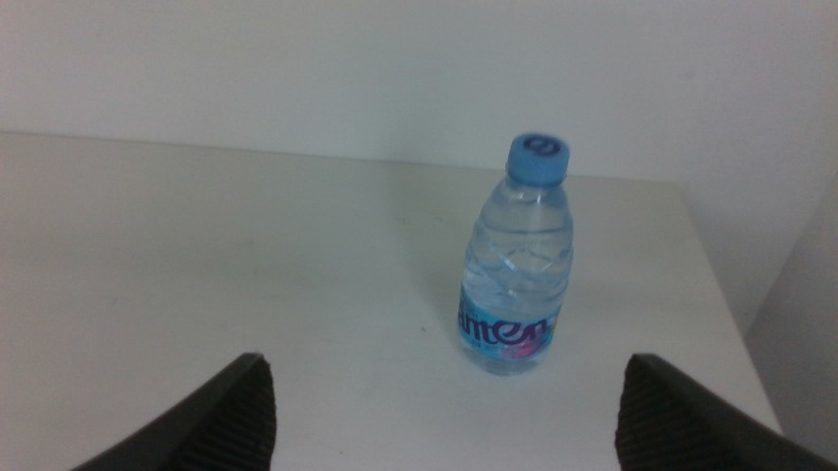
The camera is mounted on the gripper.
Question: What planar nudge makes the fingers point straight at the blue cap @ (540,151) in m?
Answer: 0.053 metres right and 0.008 metres up in the tool frame.

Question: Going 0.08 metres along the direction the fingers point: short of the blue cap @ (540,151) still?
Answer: yes

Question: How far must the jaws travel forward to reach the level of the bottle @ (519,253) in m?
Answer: Still 0.200 metres.

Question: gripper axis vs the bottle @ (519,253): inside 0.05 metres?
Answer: no

